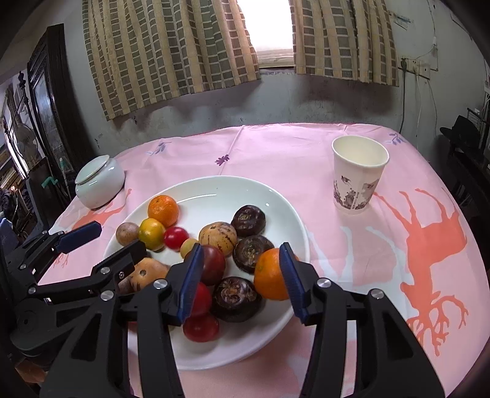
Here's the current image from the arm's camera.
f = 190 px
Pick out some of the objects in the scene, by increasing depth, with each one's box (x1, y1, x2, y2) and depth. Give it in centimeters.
- red tomato: [183, 313, 219, 342], 12.7 cm
- red tomato: [191, 282, 212, 317], 12.8 cm
- orange fruit: [254, 248, 289, 301], 13.6 cm
- brown round fruit: [211, 276, 262, 323], 14.2 cm
- brown round fruit: [233, 235, 274, 275], 18.0 cm
- brown round fruit: [199, 222, 237, 257], 18.6 cm
- white paper cup: [332, 135, 389, 214], 20.5 cm
- red tomato: [164, 227, 189, 250], 20.8 cm
- yellow fruit: [138, 218, 165, 251], 21.0 cm
- brown round fruit: [232, 205, 266, 237], 21.3 cm
- orange fruit: [148, 195, 179, 228], 23.7 cm
- white plate: [104, 176, 310, 370], 27.1 cm
- white ceramic jar: [75, 155, 125, 209], 31.9 cm

